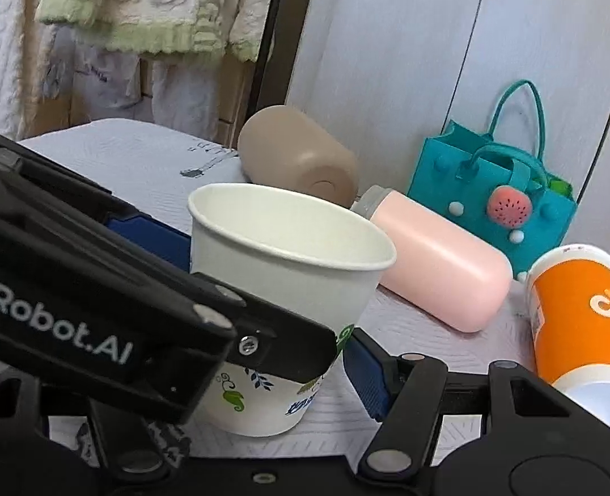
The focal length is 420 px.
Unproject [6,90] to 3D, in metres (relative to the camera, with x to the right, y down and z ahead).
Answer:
(-0.614, -0.331, 0.672)

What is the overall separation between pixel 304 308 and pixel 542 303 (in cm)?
22.4

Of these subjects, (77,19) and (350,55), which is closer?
(77,19)

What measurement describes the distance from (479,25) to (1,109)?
3.313 ft

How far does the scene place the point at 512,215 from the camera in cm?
64.3

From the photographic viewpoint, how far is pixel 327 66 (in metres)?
0.85

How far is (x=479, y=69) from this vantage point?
29.84 inches

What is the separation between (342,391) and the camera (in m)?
0.20

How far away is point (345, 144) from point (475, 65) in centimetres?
33.8

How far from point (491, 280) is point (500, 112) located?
0.67 meters

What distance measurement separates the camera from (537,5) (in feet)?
2.16

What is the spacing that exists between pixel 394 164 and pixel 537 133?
0.33 meters

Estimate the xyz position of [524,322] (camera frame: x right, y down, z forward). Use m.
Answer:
(0.179, 0.059, 0.306)

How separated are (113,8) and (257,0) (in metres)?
0.32

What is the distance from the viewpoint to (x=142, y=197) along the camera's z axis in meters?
0.30

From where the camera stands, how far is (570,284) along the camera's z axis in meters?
0.25

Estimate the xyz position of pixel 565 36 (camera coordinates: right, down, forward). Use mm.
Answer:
(548, -425, 666)

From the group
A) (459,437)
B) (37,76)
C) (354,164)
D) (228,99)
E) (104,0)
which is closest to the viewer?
(459,437)

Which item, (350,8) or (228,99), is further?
(228,99)

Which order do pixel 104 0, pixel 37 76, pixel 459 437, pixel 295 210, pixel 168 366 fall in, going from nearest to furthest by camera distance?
pixel 168 366
pixel 295 210
pixel 459 437
pixel 104 0
pixel 37 76

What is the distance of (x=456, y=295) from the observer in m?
0.25

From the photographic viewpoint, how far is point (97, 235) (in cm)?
6.8

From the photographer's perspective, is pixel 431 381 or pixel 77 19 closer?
pixel 431 381
